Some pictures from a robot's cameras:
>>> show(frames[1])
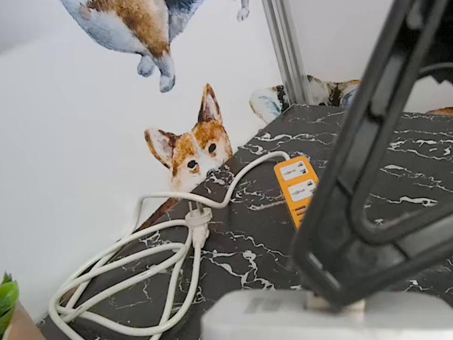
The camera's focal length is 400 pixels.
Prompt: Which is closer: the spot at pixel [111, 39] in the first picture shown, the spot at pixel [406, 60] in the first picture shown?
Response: The spot at pixel [406, 60] in the first picture shown.

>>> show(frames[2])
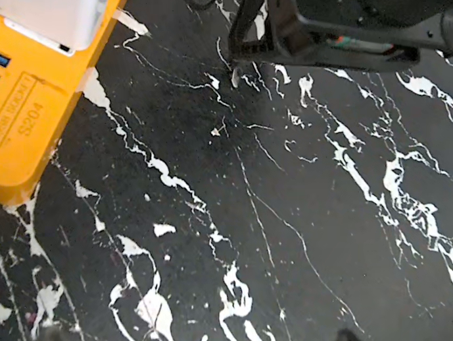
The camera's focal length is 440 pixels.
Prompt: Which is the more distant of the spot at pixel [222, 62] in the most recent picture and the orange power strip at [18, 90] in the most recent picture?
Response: The spot at pixel [222, 62] in the most recent picture.

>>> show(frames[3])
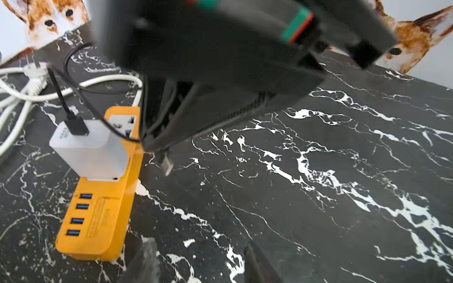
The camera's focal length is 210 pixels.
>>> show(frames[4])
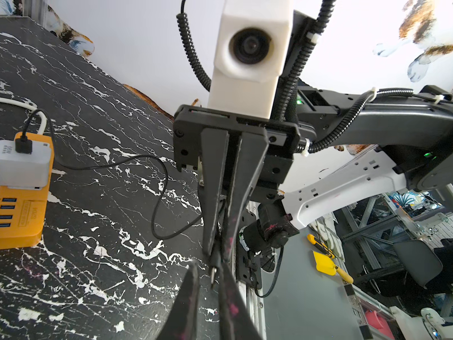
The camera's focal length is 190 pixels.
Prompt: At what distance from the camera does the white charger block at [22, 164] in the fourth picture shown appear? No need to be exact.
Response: 21 cm.

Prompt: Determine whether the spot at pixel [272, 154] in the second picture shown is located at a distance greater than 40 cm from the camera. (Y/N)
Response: N.

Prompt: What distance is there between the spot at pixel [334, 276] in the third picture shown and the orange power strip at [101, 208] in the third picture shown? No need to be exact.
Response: 22 cm.

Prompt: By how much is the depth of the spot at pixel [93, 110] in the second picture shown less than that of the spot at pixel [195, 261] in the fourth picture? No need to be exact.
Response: 15 cm.

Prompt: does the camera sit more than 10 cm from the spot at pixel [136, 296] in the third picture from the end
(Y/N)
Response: Y.

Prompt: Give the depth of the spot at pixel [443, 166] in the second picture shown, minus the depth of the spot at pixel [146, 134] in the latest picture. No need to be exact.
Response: -17 cm.

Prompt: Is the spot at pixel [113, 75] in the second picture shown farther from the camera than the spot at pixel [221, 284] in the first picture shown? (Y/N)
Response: N.

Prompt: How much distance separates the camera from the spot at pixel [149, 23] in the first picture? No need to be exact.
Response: 62 cm.

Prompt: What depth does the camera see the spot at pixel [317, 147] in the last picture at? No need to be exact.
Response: 23 cm.

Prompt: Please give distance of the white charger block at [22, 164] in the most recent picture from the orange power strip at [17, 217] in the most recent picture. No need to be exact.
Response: 6 cm.

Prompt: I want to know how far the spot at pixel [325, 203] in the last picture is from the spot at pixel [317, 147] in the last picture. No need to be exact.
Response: 20 cm.

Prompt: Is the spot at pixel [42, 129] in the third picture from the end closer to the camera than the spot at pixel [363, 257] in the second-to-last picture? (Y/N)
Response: Y.

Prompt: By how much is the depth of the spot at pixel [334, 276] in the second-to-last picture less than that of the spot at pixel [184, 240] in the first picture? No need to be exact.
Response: 34 cm.

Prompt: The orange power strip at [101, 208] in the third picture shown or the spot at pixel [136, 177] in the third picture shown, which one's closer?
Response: The orange power strip at [101, 208] in the third picture shown.

